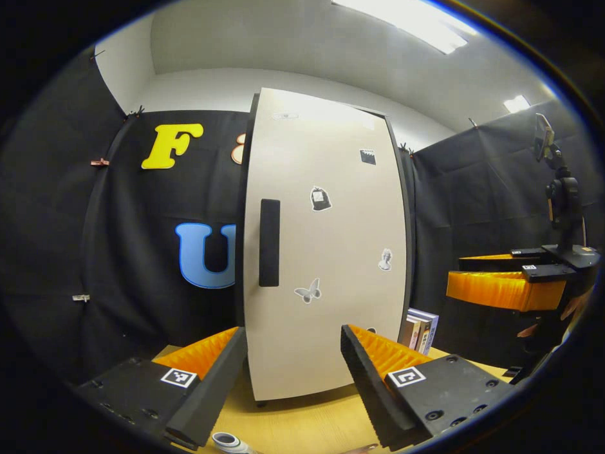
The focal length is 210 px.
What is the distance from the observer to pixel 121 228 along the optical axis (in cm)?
66.7

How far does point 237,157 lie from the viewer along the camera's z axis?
36.24 inches

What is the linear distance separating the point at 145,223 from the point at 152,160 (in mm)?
365

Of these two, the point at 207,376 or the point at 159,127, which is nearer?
the point at 207,376

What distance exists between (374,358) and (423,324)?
66.9 cm

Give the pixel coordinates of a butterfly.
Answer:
(307,293)

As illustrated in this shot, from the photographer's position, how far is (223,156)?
901 millimetres

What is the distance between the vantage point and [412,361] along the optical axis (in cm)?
8.2

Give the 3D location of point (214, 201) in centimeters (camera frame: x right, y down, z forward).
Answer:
(-39.1, -12.8, 84.8)

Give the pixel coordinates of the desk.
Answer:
(300, 425)

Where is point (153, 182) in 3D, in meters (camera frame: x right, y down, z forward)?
(-0.694, -0.243, 0.762)

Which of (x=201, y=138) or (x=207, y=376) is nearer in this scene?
(x=207, y=376)

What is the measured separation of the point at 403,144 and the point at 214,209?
4.908ft

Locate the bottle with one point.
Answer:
[233,445]

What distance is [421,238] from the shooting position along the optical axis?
1.243 metres

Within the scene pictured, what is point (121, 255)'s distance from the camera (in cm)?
64.5

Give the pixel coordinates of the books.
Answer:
(413, 326)

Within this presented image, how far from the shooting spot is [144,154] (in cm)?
75.9

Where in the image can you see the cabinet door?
[333,255]

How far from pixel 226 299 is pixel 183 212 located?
46.4 centimetres

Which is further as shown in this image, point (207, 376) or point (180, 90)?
point (180, 90)

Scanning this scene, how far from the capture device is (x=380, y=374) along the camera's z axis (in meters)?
0.076
